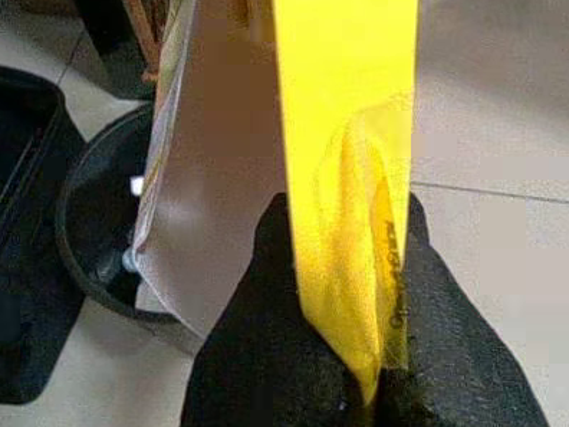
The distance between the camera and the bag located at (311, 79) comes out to 5.6 cm.
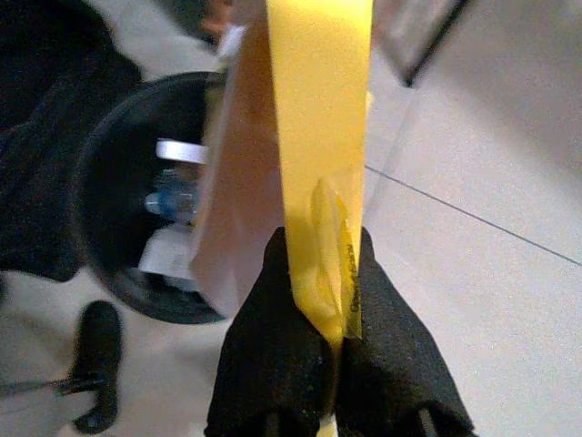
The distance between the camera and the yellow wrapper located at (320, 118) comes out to 5.7 cm.
